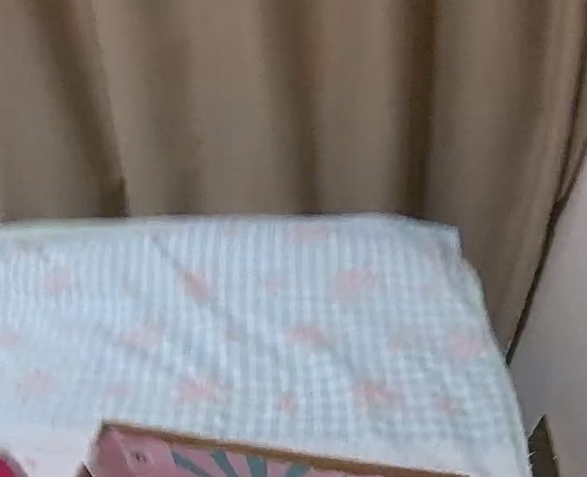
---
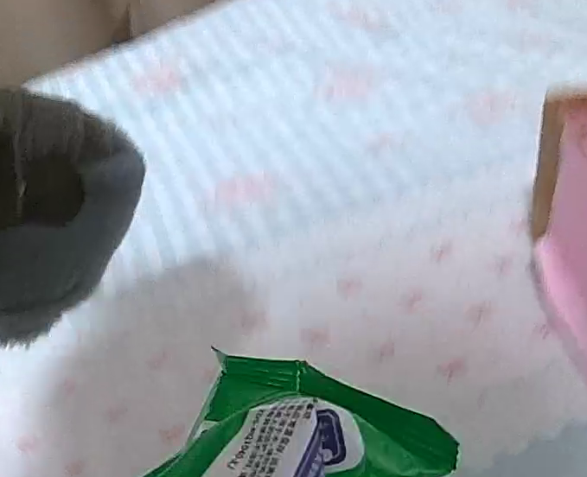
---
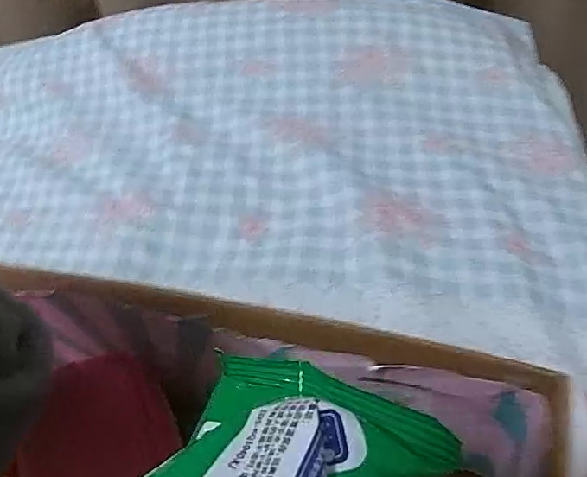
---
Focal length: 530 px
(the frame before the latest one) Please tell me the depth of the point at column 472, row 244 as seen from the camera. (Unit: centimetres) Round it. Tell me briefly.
Approximately 32 cm.
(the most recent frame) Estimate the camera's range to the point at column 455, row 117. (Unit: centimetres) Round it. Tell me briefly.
Estimated at 39 cm.
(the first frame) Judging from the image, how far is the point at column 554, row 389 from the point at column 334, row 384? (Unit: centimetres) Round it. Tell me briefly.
The distance is about 45 cm.
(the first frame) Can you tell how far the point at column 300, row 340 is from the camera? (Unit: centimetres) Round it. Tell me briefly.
About 60 cm.
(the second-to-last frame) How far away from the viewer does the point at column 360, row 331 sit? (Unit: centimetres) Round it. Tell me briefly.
It's about 29 cm away.
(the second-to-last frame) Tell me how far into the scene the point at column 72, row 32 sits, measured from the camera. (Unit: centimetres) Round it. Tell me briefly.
Close to 64 cm.
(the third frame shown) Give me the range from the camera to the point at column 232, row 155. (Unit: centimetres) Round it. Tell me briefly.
Close to 39 cm.
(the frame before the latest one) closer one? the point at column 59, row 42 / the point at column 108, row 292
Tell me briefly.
It looks like the point at column 108, row 292 is nearer.
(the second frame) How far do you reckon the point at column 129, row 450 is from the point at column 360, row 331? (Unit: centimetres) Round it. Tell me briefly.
Approximately 14 cm.
